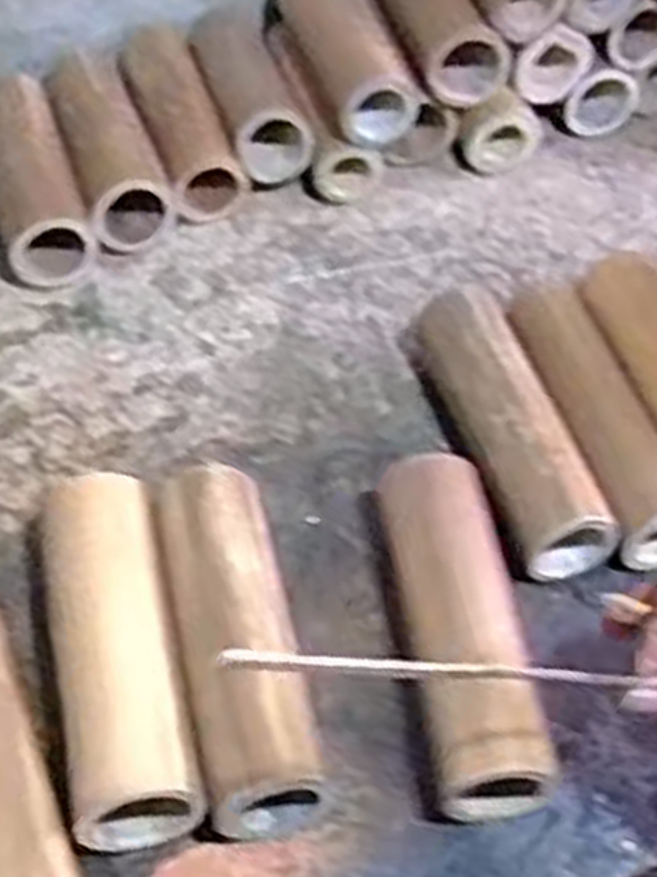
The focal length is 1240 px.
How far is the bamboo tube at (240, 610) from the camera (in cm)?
60.5
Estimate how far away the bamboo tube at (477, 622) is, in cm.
61.6
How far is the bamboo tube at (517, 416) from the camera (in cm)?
69.9
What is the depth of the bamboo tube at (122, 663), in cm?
60.1
